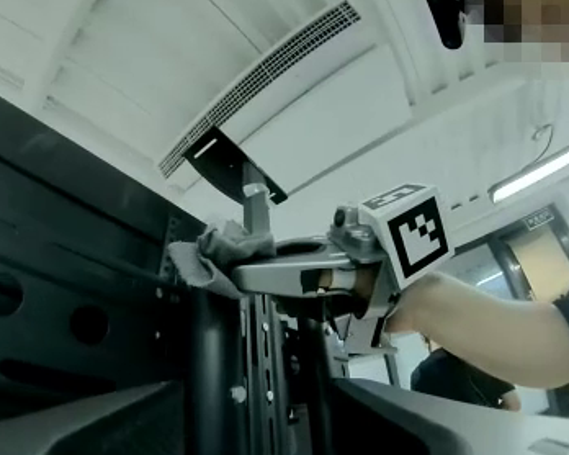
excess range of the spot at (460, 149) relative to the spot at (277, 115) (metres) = 0.72
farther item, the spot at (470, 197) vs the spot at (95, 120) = spot at (470, 197)
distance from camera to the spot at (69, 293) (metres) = 0.14
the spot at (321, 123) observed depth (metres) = 1.37
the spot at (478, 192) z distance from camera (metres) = 2.55
